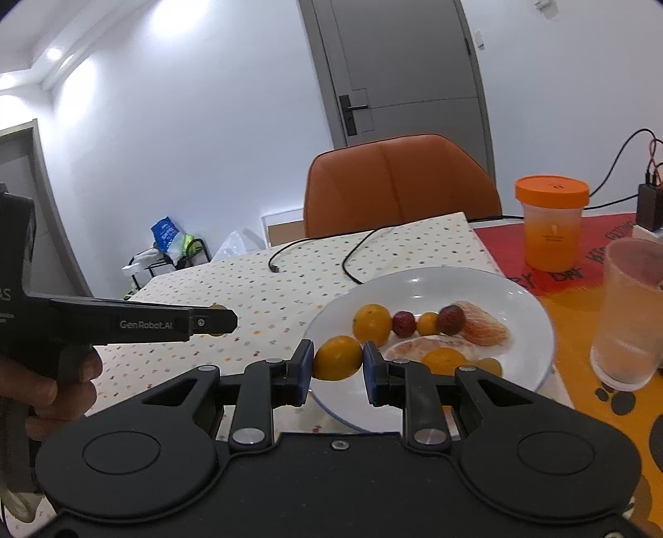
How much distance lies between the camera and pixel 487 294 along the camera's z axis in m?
0.267

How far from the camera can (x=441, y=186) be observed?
2.239 ft

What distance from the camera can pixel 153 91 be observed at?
1.464 meters

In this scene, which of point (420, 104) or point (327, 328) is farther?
point (420, 104)

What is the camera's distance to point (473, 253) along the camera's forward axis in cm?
39.8

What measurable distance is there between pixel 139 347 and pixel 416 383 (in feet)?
1.390

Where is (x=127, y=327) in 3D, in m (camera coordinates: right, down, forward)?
(-0.097, 0.025, 0.115)

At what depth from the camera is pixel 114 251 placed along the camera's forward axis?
2.044 m

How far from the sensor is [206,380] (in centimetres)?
7.9

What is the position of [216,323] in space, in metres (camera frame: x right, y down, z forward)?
(-0.074, 0.030, 0.172)

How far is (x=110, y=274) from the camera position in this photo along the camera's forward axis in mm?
2160

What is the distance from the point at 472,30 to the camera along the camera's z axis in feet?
3.714

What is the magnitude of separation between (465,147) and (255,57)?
1.275 meters

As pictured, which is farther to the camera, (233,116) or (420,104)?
(233,116)

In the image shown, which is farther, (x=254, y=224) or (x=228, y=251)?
(x=254, y=224)

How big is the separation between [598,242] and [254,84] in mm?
1729

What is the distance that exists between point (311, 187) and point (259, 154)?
1.196m

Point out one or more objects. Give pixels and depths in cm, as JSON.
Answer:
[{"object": "plate", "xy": [526, 302], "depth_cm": 22.9}, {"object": "small orange fruit", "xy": [337, 357], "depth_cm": 12.2}]
